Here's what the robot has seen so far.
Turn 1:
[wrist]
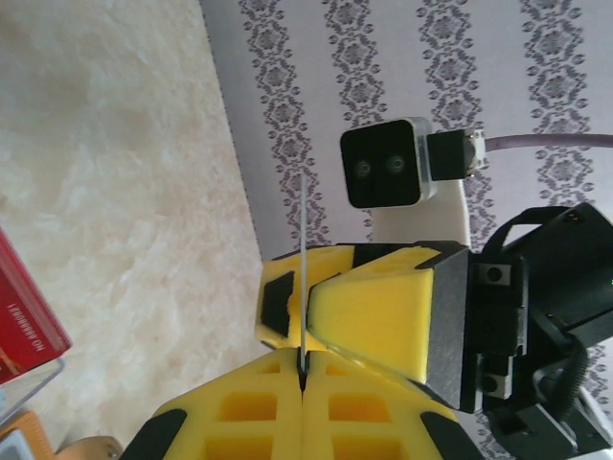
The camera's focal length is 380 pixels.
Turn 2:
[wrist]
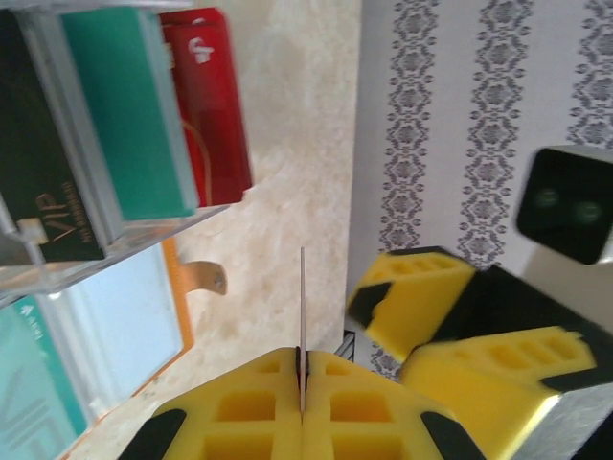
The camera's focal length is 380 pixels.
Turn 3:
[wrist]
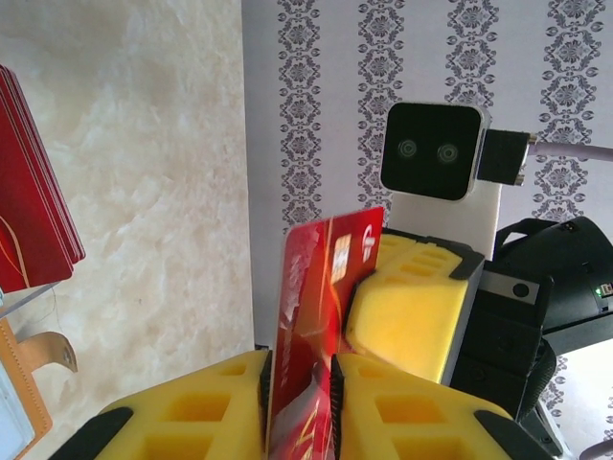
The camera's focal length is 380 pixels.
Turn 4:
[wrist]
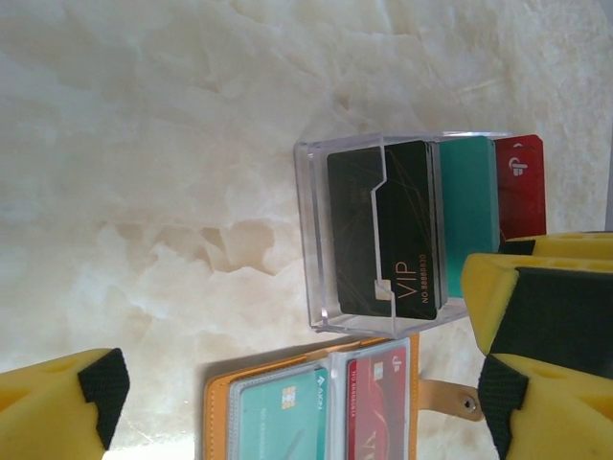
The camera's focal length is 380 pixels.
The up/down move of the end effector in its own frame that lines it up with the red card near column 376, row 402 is 12.5 cm down.
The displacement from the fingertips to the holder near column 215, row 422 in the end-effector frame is 4.0 cm left, 8.1 cm down and 4.6 cm forward.
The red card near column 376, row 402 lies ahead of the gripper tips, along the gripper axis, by 9.4 cm.
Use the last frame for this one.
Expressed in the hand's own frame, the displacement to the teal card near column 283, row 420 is 1.0 cm left, 9.6 cm down and 6.0 cm forward.
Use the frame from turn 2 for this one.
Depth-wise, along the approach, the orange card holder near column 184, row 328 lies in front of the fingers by 14.2 cm.
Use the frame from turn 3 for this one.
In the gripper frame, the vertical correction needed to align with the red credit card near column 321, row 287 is 2.4 cm up.
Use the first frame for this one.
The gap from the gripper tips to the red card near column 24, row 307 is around 15.3 cm.
